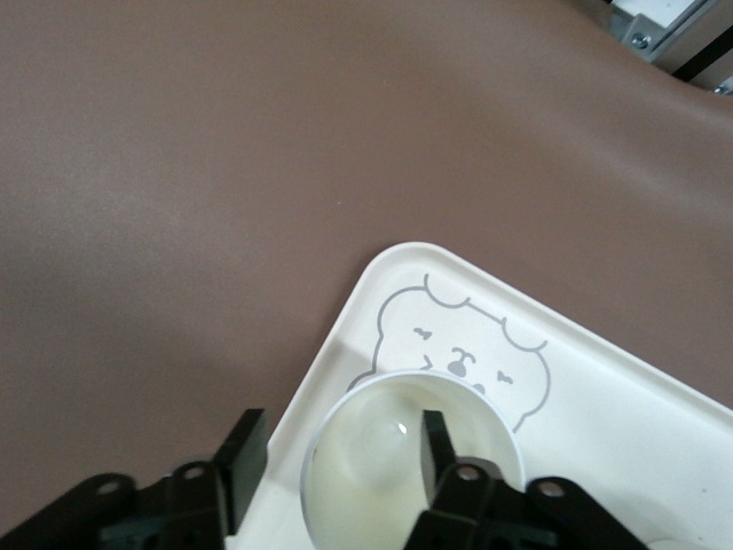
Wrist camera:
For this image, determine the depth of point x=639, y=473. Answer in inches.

~9 inches.

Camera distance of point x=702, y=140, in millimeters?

~281 millimeters.

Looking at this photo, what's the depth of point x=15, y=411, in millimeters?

~216 millimeters.

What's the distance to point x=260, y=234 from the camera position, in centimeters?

~24 centimeters.

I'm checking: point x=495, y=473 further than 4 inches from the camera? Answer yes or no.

Yes.

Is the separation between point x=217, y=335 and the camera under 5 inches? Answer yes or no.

No.

